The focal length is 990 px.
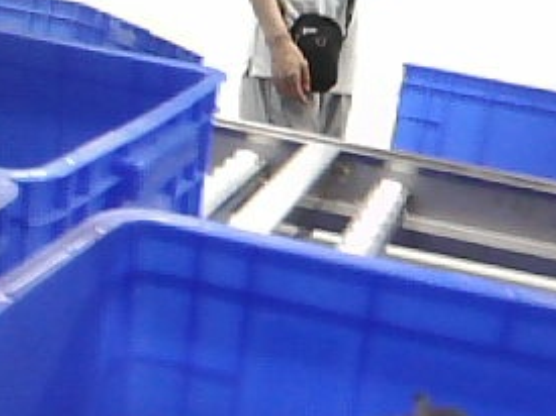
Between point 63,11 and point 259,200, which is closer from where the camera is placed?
point 259,200

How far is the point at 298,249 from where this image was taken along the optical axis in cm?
50.8

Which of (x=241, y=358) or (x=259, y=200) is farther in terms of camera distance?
(x=259, y=200)

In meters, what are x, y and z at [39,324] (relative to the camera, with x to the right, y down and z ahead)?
(-0.103, 0.051, 0.453)

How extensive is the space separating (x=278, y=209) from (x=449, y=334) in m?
0.50

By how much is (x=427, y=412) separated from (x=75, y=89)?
0.79 m

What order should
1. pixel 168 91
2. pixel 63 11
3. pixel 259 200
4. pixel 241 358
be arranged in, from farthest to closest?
pixel 63 11 → pixel 259 200 → pixel 168 91 → pixel 241 358

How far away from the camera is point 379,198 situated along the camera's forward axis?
1.12 meters

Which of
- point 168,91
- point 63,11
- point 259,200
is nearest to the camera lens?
point 168,91

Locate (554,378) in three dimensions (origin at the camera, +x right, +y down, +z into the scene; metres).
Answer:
(0.138, 0.086, 0.486)

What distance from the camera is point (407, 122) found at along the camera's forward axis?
61.45 inches

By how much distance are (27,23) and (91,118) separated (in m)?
0.79

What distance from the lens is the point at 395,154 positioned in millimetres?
1206

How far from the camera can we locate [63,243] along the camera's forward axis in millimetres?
481

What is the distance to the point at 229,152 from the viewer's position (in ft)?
4.01

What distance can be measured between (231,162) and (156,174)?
462 mm

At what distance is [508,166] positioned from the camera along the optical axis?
60.51 inches

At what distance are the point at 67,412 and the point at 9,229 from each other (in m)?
0.10

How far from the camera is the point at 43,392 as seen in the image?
1.537ft

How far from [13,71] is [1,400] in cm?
51.4

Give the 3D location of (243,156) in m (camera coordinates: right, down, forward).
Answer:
(-0.040, -0.061, 1.190)

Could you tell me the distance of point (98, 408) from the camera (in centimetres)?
53.7
